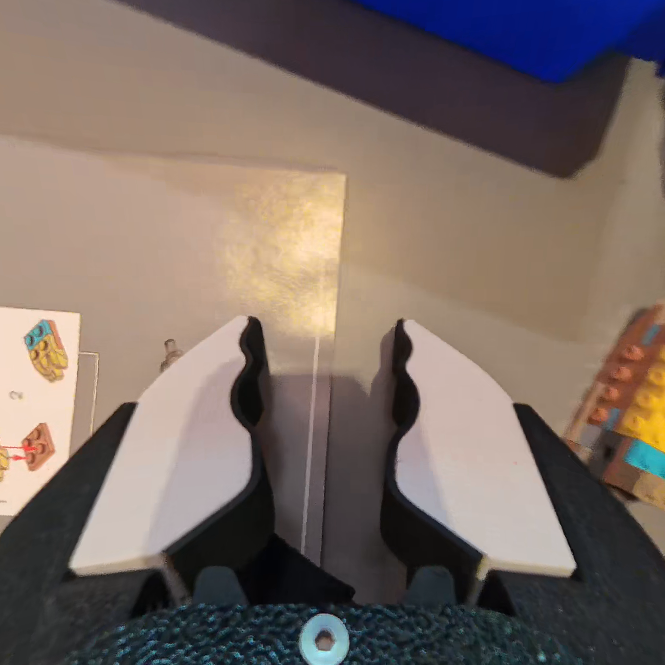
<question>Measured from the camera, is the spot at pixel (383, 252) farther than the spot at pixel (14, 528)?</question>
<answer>yep</answer>
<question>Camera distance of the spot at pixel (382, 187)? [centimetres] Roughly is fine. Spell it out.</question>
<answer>fifteen centimetres</answer>
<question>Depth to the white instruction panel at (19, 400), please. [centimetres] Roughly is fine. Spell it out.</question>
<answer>fourteen centimetres</answer>
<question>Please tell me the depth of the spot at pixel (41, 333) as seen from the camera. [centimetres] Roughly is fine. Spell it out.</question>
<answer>fourteen centimetres</answer>
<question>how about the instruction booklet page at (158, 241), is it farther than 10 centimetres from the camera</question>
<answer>yep</answer>
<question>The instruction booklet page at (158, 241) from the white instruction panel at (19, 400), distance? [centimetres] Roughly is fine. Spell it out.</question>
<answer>seven centimetres</answer>
